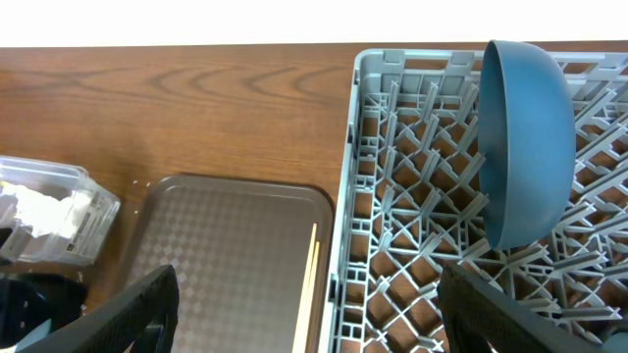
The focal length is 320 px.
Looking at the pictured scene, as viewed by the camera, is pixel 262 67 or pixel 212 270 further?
pixel 262 67

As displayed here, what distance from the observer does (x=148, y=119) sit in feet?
1.946

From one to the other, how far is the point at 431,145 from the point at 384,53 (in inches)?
6.08

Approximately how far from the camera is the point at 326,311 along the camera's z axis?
12.52 inches

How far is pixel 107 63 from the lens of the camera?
676 millimetres

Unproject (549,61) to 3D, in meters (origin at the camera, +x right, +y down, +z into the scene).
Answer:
(0.185, -0.088, 0.245)

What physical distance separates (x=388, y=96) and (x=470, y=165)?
0.174 meters

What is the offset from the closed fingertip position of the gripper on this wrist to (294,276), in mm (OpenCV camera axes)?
(-22, 102, 337)

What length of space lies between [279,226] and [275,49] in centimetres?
36.4

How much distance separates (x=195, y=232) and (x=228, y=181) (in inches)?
3.60

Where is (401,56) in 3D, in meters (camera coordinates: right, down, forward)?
(0.133, -0.173, 0.464)

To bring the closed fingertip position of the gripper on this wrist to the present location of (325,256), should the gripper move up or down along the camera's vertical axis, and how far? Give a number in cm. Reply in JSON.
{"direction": "down", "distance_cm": 7.6}

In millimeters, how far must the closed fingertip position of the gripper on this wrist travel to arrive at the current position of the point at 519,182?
202

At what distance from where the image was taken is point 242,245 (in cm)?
46.0

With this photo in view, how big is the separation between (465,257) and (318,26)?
0.463 metres

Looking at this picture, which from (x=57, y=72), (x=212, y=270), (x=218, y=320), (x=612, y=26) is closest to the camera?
(x=218, y=320)

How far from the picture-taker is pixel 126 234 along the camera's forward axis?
0.491 metres

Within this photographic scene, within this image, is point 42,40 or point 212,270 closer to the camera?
point 212,270

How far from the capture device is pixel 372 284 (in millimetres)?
408

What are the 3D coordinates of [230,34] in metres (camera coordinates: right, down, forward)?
(-0.162, -0.280, 0.635)

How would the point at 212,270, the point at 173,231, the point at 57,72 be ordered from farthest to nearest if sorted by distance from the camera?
the point at 57,72
the point at 173,231
the point at 212,270

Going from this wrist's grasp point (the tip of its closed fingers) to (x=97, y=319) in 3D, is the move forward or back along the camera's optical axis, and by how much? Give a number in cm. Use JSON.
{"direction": "back", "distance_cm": 3.2}

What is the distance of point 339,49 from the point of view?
1.999 ft

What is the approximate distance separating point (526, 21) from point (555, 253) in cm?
38.5

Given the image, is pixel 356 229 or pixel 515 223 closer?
pixel 515 223

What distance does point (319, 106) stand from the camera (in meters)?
0.556

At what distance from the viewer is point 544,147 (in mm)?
221
